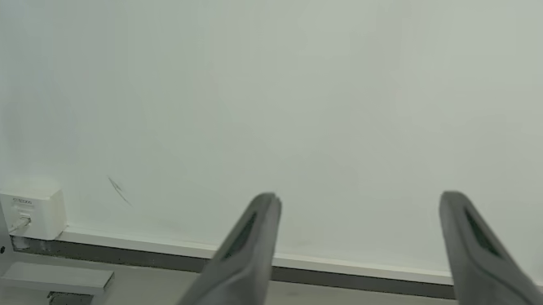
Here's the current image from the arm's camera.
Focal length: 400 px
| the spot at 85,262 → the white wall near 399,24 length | 28.9 inches. |
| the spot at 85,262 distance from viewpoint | 33.0 inches. |
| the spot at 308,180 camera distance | 28.8 inches. |
